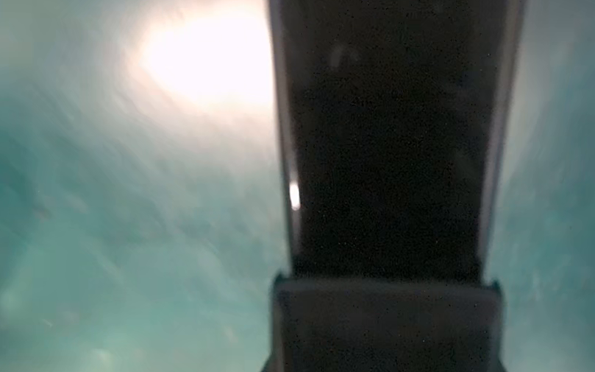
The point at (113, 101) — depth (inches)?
About 5.8 in.
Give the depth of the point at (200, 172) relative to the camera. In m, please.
About 0.160 m.
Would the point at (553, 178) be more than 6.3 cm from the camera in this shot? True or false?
True.
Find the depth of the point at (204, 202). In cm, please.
About 16.9 cm.
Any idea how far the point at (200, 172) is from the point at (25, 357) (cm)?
About 14.3 cm.
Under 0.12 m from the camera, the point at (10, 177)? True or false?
False.
